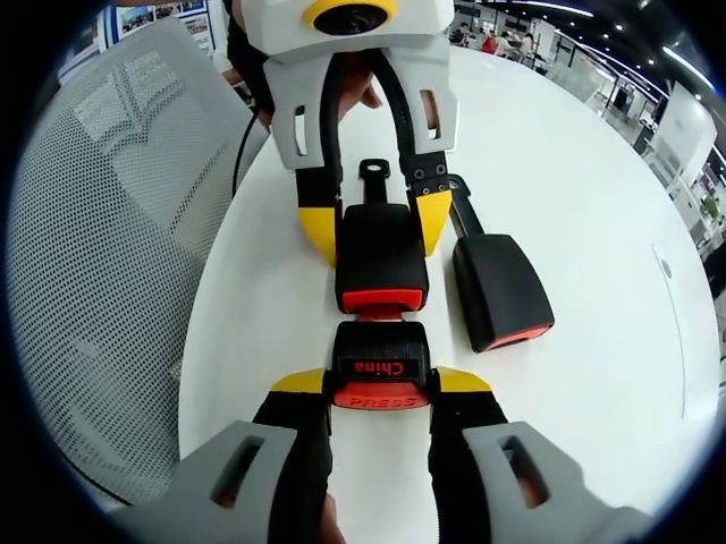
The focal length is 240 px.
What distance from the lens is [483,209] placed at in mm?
197

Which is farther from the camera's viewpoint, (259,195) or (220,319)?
(259,195)

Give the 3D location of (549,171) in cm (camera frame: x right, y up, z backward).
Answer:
(24.1, 13.2, -23.7)

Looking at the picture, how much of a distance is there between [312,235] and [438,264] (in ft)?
0.294

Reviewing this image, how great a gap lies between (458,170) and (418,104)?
14.5 cm

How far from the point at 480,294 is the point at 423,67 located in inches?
4.93

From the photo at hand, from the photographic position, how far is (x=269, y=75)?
7.8cm

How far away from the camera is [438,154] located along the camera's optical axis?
0.117m

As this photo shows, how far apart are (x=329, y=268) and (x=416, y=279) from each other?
2.63 inches

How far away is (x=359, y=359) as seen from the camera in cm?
11.4

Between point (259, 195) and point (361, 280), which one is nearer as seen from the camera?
point (361, 280)

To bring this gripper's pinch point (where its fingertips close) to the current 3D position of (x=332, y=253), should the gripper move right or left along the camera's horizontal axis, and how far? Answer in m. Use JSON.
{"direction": "left", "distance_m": 0.027}

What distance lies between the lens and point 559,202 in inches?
8.29

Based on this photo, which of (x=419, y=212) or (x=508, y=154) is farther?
(x=508, y=154)

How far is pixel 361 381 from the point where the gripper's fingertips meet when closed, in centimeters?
2.4

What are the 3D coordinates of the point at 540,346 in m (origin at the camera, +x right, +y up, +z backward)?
(0.123, -0.055, -0.136)

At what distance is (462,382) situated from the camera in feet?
0.297

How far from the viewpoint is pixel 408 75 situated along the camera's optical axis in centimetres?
8.6

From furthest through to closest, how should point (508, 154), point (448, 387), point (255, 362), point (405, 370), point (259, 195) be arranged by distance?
1. point (508, 154)
2. point (259, 195)
3. point (255, 362)
4. point (405, 370)
5. point (448, 387)

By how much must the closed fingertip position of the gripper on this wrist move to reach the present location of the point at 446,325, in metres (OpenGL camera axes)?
(0.044, 0.026, -0.020)

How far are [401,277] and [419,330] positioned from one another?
3.1 centimetres

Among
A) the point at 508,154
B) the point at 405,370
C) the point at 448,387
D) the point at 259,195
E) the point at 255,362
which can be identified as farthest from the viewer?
the point at 508,154

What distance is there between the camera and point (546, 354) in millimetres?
133

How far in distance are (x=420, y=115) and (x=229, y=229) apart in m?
0.179

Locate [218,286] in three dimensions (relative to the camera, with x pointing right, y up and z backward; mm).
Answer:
(-118, -13, -159)

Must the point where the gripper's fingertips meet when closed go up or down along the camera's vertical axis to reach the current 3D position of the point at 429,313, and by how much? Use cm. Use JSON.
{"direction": "up", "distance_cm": 3.4}

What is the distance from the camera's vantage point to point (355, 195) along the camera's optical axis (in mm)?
203
